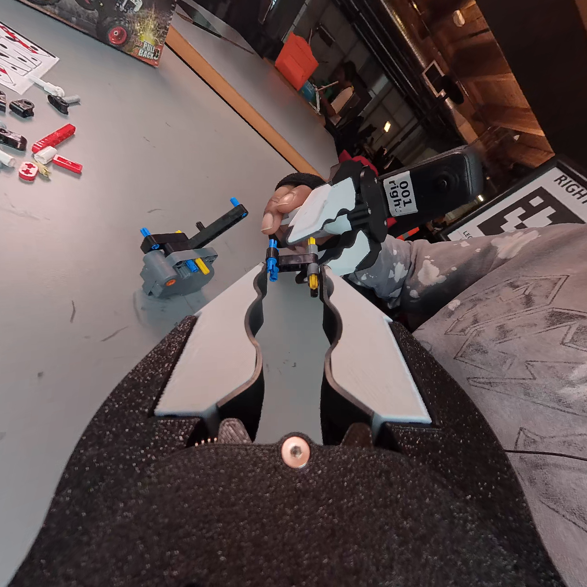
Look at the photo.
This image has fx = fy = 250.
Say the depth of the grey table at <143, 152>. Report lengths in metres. It's roughly 0.270 m from the lens.
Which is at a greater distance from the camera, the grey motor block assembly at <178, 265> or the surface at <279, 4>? My answer is the surface at <279, 4>.
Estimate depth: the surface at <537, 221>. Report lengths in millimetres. Looks like 600 mm.
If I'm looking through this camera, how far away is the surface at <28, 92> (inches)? Looks like 8.3 in.
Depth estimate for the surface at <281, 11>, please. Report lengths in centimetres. Its depth is about 349.5 cm.
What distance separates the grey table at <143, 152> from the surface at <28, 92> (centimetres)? Approximately 8.8 cm.
